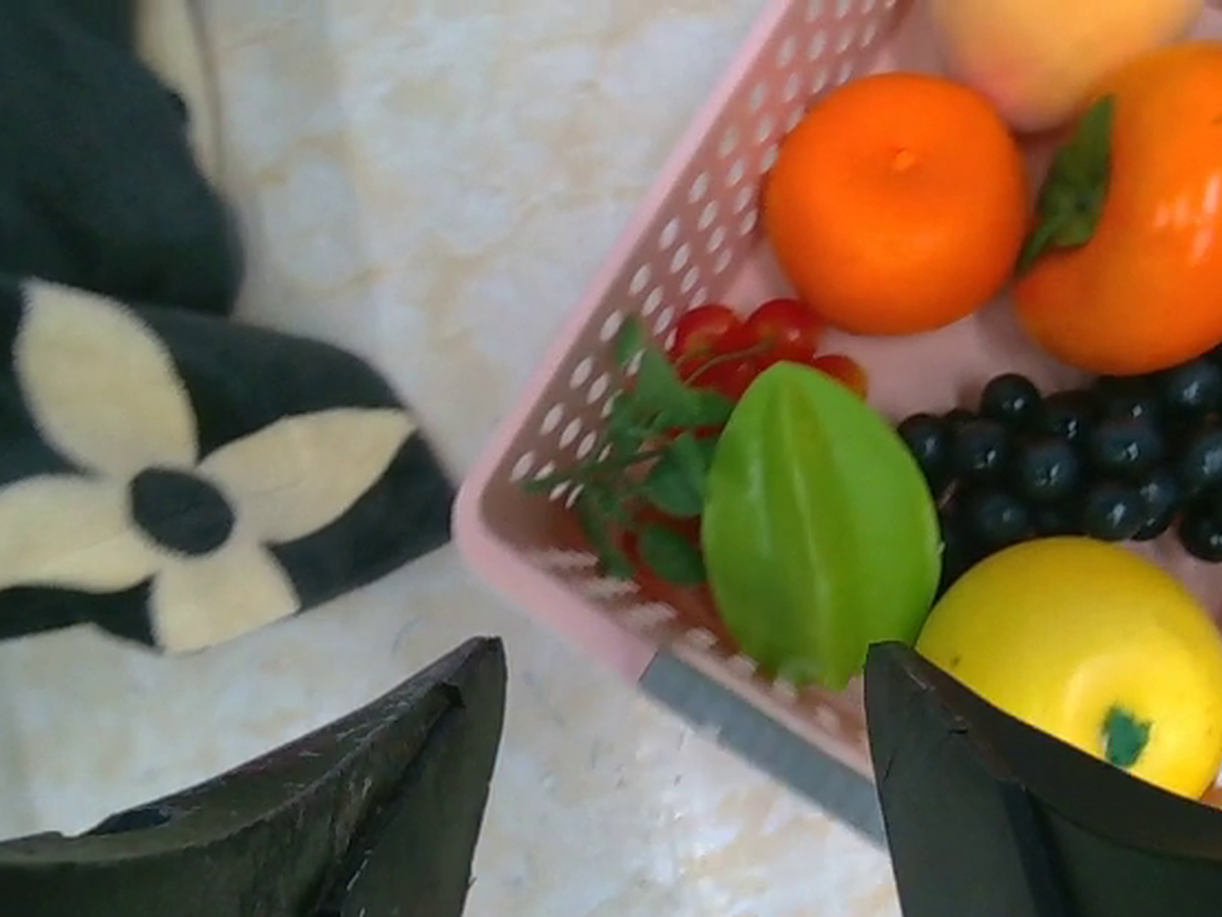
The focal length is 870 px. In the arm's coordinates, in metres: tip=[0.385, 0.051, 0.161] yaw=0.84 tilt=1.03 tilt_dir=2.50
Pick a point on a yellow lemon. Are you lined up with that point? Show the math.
Yellow lemon: at (1083, 666)
Where the gripper would land if lowered straight down: (732, 659)
Error right in the image ≈ 0.086 m
Error up in the image ≈ -0.001 m
Image right, in the arm's axes = (cos(yaw), sin(yaw)) = (cos(0.84), sin(0.84)) = (0.667, 0.745)
Image up, in the arm's axes = (-sin(yaw), cos(yaw)) = (-0.745, 0.667)
Move = error right × image right + error up × image up = 0.086 × (0.667, 0.745) + (-0.001) × (-0.745, 0.667) = (0.058, 0.063) m
Target = tip + move = (0.385, 0.051) + (0.058, 0.063) = (0.443, 0.114) m
Distance to move = √(0.058² + 0.063²) = 0.086 m
Lined up (within 0.02 m)? 0.086 ≥ 0.02, so no
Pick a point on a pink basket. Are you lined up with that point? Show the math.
Pink basket: at (599, 376)
Where the gripper would land if lowered straight down: (732, 659)
Error right in the image ≈ -0.036 m
Error up in the image ≈ 0.078 m
Image right, in the arm's axes = (cos(yaw), sin(yaw)) = (cos(0.84), sin(0.84)) = (0.667, 0.745)
Image up, in the arm's axes = (-sin(yaw), cos(yaw)) = (-0.745, 0.667)
Move = error right × image right + error up × image up = -0.036 × (0.667, 0.745) + 0.078 × (-0.745, 0.667) = (-0.082, 0.025) m
Target = tip + move = (0.385, 0.051) + (-0.082, 0.025) = (0.303, 0.076) m
Distance to move = √((-0.082)² + 0.025²) = 0.086 m
Lined up (within 0.02 m)? 0.086 ≥ 0.02, so no
